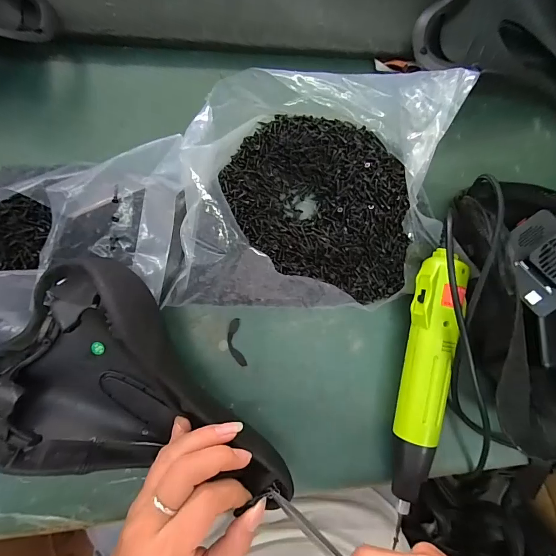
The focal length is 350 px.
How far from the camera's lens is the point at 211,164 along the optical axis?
0.268 m

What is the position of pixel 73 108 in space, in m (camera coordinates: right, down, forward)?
(-0.198, -0.165, 0.334)

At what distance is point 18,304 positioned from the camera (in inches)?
11.51

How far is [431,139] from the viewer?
0.310 m

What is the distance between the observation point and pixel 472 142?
38.3cm

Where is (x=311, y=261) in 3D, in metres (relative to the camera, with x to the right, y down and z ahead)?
(0.032, -0.016, 0.331)

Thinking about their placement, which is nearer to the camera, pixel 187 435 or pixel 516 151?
pixel 187 435

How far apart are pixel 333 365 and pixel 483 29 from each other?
0.371m

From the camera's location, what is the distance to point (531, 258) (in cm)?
31.2

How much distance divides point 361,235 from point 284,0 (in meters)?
0.243

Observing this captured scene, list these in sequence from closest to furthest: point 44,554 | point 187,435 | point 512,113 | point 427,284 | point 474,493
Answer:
point 187,435 → point 427,284 → point 512,113 → point 44,554 → point 474,493

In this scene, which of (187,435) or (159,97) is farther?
(159,97)

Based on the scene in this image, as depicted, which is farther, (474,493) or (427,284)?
(474,493)

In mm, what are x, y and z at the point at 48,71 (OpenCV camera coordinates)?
(-223, -201, 335)

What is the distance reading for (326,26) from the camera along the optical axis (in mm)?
342

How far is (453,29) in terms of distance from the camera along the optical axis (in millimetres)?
340

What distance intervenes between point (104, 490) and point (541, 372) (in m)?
0.430

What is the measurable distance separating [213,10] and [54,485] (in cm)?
46.2

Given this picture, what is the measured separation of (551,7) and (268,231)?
13.81 inches

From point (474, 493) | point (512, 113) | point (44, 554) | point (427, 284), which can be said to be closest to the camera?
point (427, 284)

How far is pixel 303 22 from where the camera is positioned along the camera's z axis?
338 millimetres

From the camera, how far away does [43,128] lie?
32.7cm

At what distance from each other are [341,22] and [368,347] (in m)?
0.329
